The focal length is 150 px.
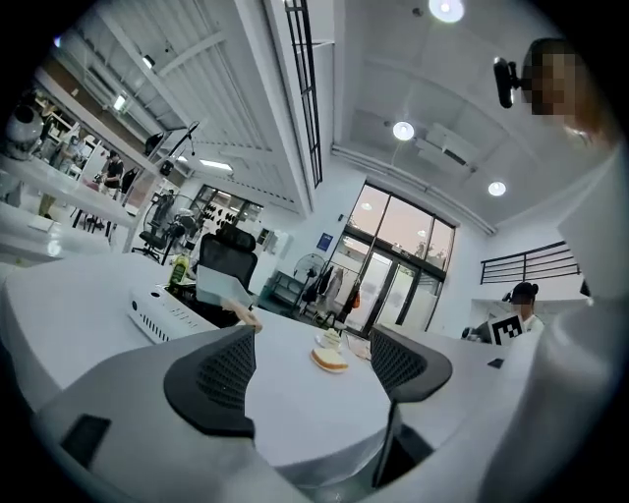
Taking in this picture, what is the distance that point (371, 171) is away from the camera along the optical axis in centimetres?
441.1

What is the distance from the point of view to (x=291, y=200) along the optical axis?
4303 millimetres

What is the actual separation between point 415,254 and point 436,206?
1.84m

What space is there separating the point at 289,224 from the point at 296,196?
1.13 metres

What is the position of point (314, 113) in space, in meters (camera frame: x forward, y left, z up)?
(2.303, 0.016, 2.743)

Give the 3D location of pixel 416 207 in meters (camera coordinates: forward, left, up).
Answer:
(4.414, -3.477, 1.518)

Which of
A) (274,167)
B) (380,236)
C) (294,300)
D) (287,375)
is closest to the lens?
(287,375)

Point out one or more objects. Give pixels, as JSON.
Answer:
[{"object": "pan", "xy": [217, 287]}]

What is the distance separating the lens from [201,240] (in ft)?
2.92

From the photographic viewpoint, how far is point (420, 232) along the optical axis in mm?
4233

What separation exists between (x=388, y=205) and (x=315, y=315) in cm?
402.6

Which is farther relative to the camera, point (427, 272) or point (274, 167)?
point (427, 272)

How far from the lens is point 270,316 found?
741mm

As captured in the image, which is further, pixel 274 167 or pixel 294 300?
pixel 294 300

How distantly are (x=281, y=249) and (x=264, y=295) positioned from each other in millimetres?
1230

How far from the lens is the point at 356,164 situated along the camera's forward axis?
457.6 cm

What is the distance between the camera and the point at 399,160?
403.1 cm

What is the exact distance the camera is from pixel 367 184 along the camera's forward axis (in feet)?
15.23
